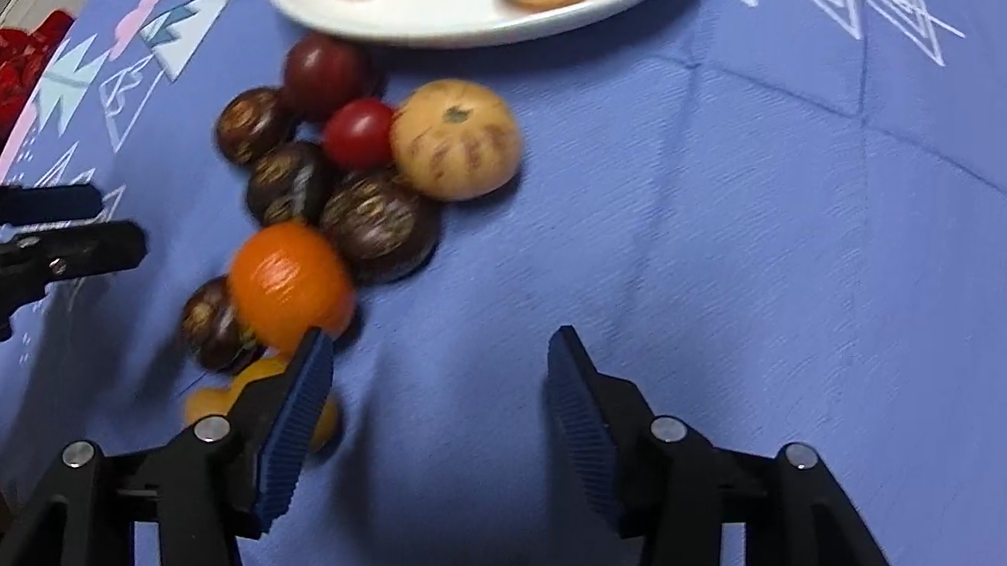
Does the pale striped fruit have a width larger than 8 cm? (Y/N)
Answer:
N
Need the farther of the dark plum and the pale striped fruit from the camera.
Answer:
The dark plum
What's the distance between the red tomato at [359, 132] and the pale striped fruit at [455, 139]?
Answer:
4.3 cm
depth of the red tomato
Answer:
17.4 cm
